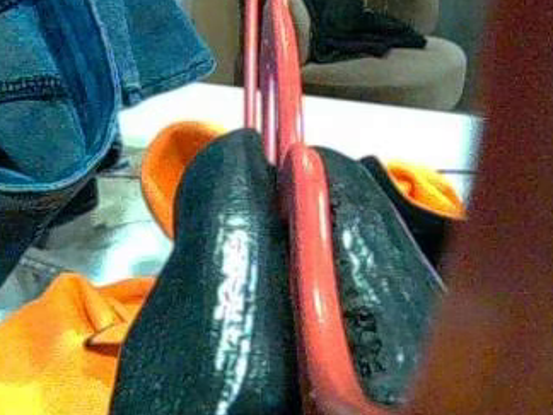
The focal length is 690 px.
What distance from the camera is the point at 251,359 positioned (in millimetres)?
64

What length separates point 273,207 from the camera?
0.079m

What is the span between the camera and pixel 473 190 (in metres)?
0.065

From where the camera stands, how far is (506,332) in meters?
0.065

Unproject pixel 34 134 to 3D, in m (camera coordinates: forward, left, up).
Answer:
(0.349, 0.127, 0.038)

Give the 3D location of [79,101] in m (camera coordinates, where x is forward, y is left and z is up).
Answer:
(0.353, 0.105, 0.055)

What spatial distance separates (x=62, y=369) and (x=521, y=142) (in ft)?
0.757

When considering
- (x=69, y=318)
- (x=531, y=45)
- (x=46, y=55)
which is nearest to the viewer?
(x=531, y=45)

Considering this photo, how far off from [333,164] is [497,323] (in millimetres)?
30

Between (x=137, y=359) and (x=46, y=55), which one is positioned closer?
(x=137, y=359)

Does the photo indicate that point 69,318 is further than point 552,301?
Yes

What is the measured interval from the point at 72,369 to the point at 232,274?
213 millimetres

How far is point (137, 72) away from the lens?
0.431 m

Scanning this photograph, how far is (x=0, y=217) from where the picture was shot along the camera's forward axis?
32.5 centimetres

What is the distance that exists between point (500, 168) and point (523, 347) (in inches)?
0.62

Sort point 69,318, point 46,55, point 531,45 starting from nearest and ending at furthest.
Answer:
point 531,45 < point 69,318 < point 46,55

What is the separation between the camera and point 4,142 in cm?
34.5

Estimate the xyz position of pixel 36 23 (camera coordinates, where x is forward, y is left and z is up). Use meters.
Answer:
(0.348, 0.128, 0.097)

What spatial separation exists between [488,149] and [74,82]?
318 mm

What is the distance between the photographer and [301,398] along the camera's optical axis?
0.068 metres

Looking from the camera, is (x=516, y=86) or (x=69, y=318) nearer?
(x=516, y=86)

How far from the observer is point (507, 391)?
0.065 m
